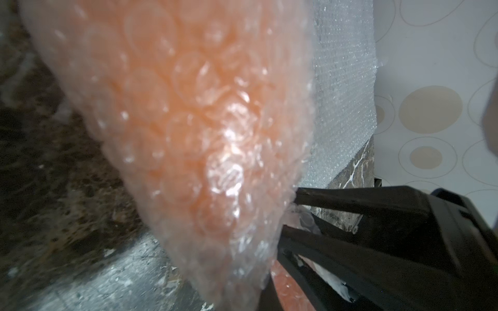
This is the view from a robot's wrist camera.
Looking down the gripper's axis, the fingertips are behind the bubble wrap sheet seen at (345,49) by 0.274 metres.
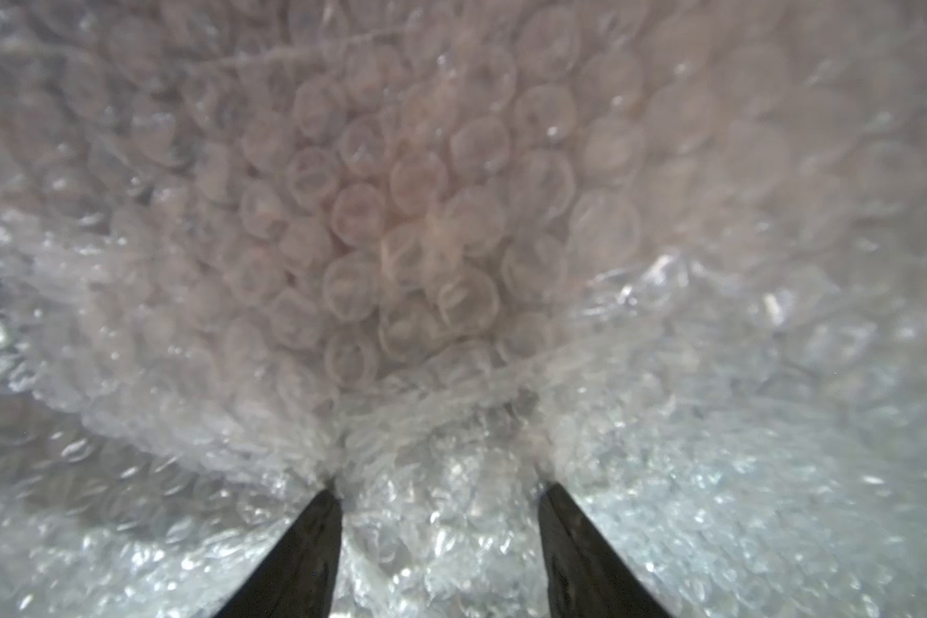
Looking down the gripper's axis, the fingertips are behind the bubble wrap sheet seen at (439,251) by 0.006 metres.
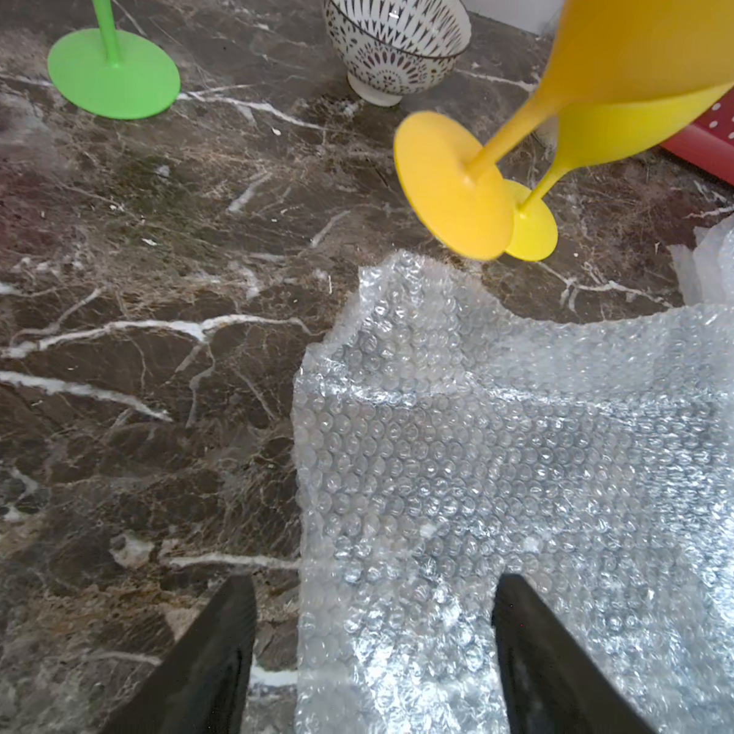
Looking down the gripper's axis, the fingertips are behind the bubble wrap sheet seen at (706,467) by 0.167 metres.
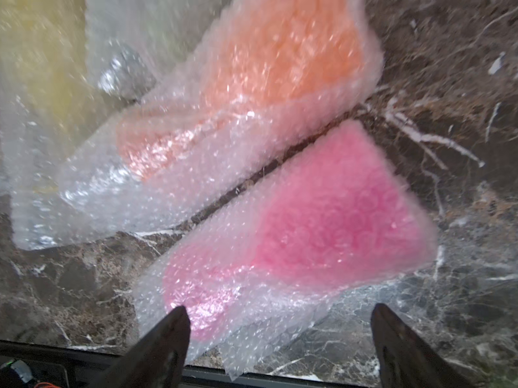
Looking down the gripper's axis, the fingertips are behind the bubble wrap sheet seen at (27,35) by 0.138 metres.
